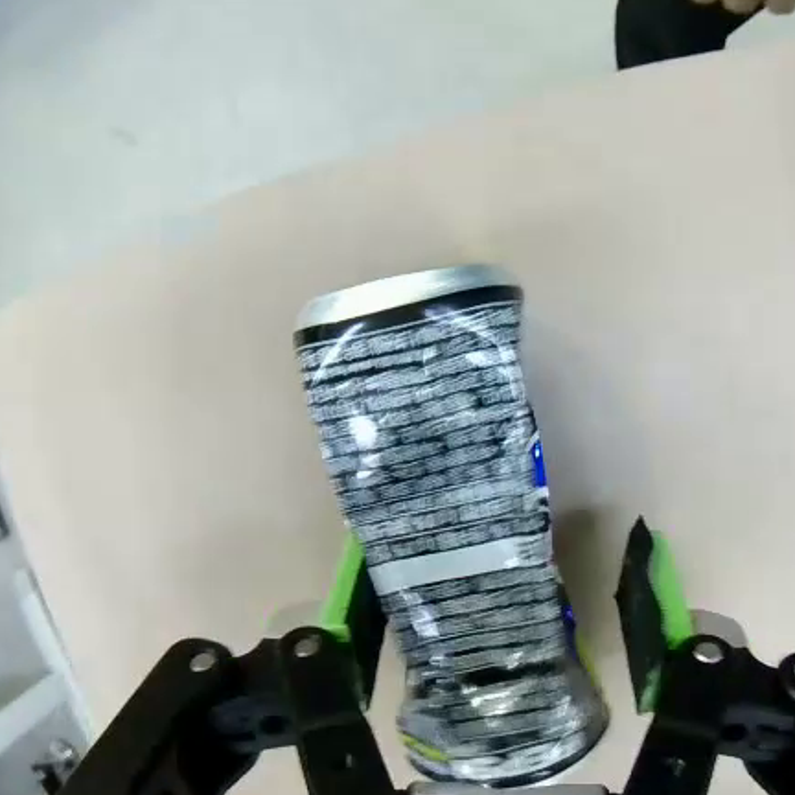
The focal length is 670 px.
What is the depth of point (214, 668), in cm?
9.6
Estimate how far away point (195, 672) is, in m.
0.095
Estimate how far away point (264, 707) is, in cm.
9.5
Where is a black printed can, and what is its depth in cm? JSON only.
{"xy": [420, 409], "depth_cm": 12.4}
